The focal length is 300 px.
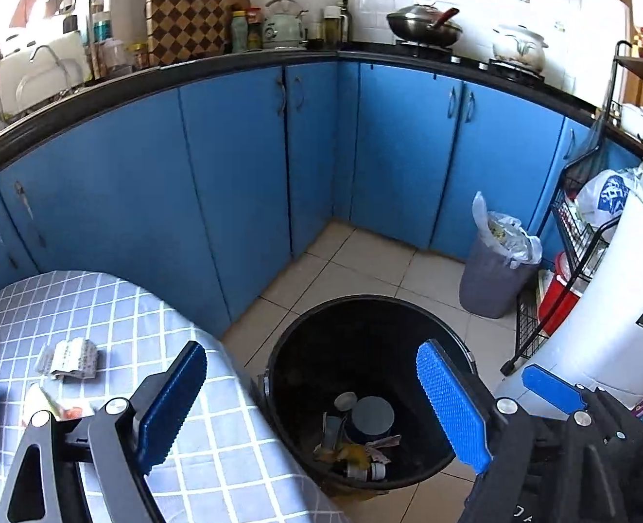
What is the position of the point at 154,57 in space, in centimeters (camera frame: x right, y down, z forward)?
(-52.2, -65.5, 68.0)

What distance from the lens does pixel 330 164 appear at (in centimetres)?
117.7

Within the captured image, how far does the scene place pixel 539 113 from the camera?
2.332 ft

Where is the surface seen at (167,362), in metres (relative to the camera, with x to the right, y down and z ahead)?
(-0.117, 0.077, 0.198)

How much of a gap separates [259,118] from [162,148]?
30.7 cm

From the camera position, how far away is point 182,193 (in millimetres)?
578

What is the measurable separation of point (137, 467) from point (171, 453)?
0.444 ft

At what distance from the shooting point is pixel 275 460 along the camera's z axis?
152 mm

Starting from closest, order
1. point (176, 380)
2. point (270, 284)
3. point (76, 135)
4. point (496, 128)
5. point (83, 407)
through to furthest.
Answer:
point (176, 380), point (83, 407), point (76, 135), point (496, 128), point (270, 284)

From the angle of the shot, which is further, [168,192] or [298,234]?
[298,234]

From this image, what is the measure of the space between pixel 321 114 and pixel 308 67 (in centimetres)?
20.2

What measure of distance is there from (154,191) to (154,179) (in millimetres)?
24

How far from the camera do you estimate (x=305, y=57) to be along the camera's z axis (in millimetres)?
770

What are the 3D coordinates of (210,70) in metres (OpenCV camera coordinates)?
(-0.230, -0.407, 0.511)

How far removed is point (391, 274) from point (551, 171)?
29.73 inches

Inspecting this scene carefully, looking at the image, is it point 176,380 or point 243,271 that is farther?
point 243,271

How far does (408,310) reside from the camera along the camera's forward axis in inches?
13.64

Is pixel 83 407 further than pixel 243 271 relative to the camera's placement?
No

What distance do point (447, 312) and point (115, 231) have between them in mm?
1050

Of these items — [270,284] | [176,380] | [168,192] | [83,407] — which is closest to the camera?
[176,380]

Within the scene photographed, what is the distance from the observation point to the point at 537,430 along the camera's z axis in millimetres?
58

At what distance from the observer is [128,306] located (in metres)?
0.236

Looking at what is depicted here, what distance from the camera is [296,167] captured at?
95.2 cm
